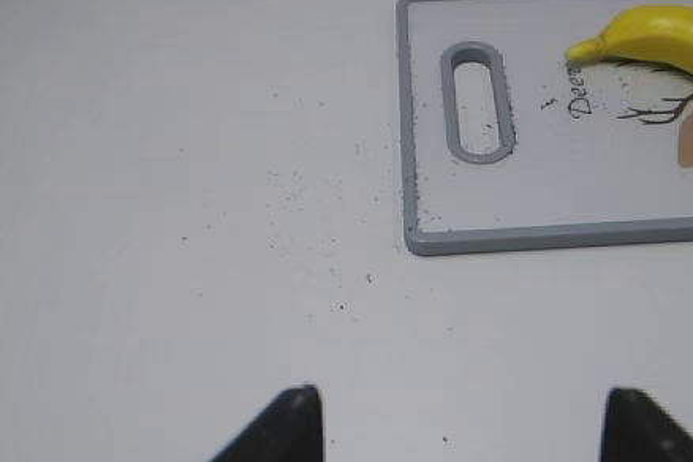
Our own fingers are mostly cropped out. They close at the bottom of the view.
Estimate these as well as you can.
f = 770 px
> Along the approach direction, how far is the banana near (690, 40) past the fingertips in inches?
Roughly 15.1 inches
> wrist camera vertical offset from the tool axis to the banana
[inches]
0.8 inches up
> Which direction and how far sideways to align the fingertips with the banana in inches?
5.6 inches to the right
